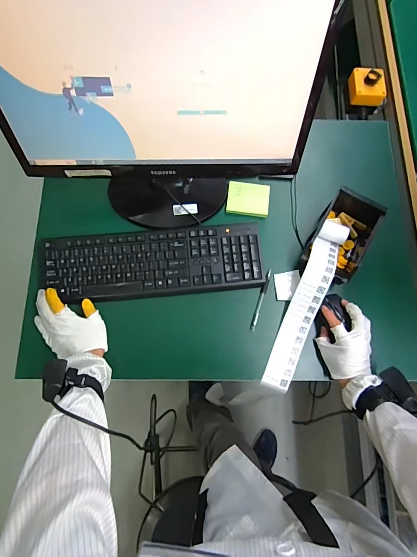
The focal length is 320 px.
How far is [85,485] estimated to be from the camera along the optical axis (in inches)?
12.60

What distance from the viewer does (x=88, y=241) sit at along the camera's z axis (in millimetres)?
600

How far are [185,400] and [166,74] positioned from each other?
1.006 metres

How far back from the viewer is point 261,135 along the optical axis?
51.2 cm

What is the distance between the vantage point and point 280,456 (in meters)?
1.085

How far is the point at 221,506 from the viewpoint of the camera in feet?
1.818

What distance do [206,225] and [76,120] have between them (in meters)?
0.284

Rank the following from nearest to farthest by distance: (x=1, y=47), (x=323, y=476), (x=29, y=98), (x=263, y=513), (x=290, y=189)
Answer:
(x=1, y=47) < (x=29, y=98) < (x=263, y=513) < (x=290, y=189) < (x=323, y=476)

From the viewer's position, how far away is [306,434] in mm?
1097

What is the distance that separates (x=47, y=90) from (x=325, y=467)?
1261 mm

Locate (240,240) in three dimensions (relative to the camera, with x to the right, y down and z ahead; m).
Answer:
(0.063, -0.074, 0.617)

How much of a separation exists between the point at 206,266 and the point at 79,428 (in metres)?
0.336

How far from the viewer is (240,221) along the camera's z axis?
65.2 centimetres

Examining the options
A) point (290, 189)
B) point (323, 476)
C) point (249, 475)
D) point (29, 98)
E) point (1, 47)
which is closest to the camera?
point (1, 47)

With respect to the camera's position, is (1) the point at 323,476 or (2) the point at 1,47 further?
(1) the point at 323,476

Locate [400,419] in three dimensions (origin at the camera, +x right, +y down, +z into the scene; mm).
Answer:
(275, 203, 454)

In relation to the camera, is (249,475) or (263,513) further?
(249,475)

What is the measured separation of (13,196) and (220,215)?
1173 mm

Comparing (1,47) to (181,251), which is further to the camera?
(181,251)

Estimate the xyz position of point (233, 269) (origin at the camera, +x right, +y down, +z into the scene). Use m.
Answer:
(0.048, -0.016, 0.607)

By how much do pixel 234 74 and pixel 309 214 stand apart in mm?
315

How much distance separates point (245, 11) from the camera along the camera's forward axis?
39.3 cm

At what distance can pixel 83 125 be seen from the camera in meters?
0.493
